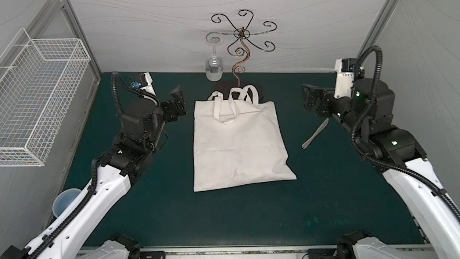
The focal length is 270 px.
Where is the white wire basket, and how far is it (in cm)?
(16, 116), 69.7 cm
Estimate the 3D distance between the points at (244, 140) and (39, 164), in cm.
60.8
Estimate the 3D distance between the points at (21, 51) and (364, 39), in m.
1.238
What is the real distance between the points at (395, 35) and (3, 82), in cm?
125.7
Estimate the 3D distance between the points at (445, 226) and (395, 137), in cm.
15.0
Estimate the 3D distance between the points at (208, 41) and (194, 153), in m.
0.393
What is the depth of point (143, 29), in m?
1.098
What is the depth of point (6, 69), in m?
0.687
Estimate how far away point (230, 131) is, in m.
1.007
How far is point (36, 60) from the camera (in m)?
0.799
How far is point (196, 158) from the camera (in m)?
0.934
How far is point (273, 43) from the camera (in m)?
0.883
